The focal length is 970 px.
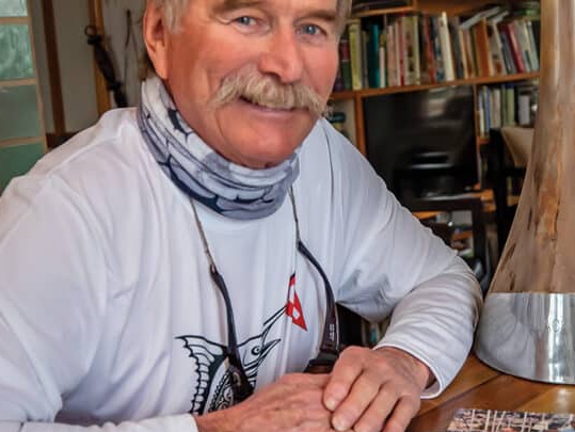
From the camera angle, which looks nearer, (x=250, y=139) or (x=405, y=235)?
(x=250, y=139)

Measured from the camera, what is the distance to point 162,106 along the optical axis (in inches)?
45.6

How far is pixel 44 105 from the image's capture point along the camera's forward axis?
3.72 metres

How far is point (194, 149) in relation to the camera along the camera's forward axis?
3.72 ft

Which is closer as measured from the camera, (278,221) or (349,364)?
(349,364)

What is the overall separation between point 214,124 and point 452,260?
0.44 m

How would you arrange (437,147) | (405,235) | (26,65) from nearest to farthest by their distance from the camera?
(405,235), (26,65), (437,147)

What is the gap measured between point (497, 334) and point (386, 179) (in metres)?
3.14

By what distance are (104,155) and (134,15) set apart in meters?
2.48

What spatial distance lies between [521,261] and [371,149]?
3.10m

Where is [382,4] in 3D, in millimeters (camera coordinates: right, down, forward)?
(411, -908, 4205)

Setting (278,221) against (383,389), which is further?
(278,221)

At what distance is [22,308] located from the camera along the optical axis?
939mm

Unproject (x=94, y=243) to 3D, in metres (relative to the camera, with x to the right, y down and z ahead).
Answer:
(-0.20, 0.03, 1.04)

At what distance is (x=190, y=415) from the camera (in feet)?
2.92

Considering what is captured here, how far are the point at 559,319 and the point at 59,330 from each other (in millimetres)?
524

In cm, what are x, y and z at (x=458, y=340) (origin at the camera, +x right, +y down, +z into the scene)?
(21, 15, 115)

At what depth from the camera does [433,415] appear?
1004mm

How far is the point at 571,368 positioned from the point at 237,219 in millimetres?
438

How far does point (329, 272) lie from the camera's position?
139cm

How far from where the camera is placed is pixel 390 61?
426 cm

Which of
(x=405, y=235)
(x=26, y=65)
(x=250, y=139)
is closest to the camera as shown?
(x=250, y=139)

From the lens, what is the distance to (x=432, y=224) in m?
2.50
